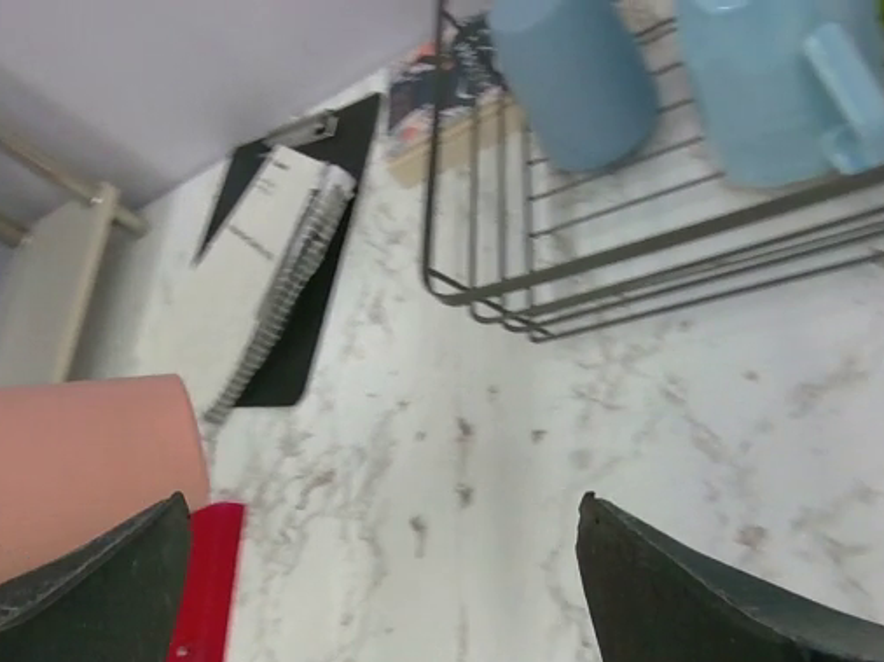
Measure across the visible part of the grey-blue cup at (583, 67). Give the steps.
Physical size ≈ 6.8 cm
Edge pixels: (520, 102), (634, 41)
Size in the image = √((634 - 520)² + (102 - 41)²) = 129 px
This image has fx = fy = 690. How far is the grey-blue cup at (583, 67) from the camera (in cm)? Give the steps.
Distance from the camera = focal length · physical size / size in the image = 690 · 6.8 / 129 = 36.4 cm
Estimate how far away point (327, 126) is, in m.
0.650
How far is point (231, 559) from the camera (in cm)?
51.7
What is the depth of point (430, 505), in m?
0.434
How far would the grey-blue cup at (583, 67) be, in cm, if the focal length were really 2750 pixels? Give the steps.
Distance from the camera = focal length · physical size / size in the image = 2750 · 6.8 / 129 = 145.0 cm
